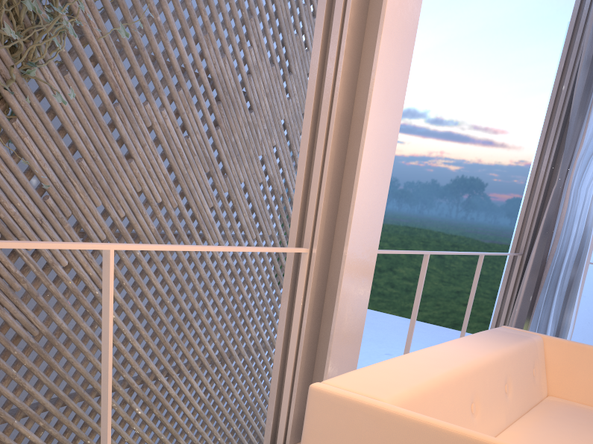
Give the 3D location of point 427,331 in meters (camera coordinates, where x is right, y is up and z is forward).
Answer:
(2.44, -1.93, 11.56)

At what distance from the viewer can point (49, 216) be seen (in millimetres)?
2682

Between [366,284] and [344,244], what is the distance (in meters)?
0.11

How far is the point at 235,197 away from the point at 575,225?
187 cm

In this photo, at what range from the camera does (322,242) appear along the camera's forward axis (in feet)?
4.86

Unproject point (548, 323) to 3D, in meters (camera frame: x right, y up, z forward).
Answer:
(1.20, -0.46, 2.95)

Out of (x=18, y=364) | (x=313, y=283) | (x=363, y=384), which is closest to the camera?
(x=363, y=384)

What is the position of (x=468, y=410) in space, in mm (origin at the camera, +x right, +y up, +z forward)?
(311, -321, 1069)

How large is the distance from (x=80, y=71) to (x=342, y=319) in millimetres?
1929

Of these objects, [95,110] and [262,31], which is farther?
[262,31]

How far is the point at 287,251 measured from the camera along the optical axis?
140 centimetres

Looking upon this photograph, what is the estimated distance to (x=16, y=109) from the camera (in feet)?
8.35

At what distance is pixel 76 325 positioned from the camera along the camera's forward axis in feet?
9.58

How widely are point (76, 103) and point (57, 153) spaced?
215mm

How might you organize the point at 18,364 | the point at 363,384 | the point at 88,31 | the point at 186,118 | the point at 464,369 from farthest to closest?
the point at 186,118, the point at 88,31, the point at 18,364, the point at 464,369, the point at 363,384

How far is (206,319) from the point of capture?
3731 millimetres

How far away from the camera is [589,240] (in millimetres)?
2872

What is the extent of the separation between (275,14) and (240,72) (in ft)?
1.73

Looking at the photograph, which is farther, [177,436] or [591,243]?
[177,436]

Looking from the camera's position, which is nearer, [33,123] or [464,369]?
[464,369]

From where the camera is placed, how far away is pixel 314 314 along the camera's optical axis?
1497 millimetres

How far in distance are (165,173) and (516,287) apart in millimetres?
1789

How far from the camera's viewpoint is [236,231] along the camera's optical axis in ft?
12.9
